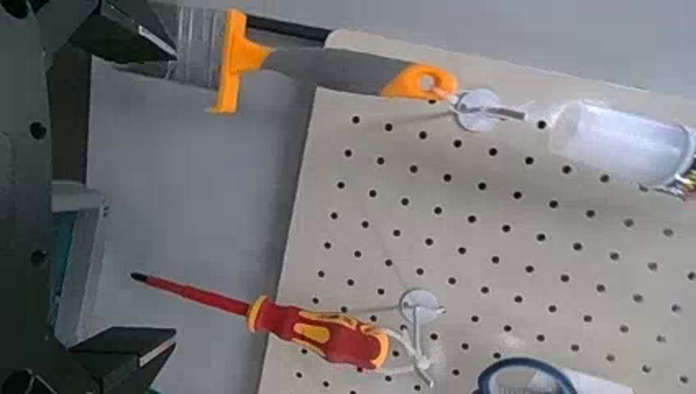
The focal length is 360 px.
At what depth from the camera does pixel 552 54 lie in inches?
11.43

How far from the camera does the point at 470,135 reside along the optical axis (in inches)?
11.36

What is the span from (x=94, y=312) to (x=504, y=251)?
48.4 centimetres

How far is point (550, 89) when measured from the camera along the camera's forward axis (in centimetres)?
27.0

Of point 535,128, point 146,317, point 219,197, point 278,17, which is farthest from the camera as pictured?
point 146,317

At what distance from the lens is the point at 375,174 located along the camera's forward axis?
0.309 metres

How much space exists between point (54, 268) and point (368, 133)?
0.259m

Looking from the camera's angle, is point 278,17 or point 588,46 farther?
point 278,17

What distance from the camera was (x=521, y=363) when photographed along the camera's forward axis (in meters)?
0.221

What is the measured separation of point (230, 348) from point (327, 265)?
17.9cm

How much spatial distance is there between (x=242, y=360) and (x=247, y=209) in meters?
0.182

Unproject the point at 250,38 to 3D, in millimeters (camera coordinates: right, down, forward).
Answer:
(-93, -151, 329)

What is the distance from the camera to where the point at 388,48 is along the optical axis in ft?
0.931

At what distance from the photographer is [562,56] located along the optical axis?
11.39 inches

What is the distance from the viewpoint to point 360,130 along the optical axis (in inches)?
11.99

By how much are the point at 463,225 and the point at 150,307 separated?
0.371 meters

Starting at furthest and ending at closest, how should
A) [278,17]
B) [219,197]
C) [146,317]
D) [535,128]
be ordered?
[146,317] → [219,197] → [278,17] → [535,128]

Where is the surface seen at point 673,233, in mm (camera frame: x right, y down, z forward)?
(251, 25, 274)

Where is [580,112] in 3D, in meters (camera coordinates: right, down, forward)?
(0.122, -0.047, 0.187)

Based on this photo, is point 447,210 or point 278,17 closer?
point 447,210

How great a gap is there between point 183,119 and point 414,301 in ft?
0.961

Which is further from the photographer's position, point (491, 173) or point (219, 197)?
point (219, 197)

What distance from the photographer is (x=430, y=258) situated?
313mm
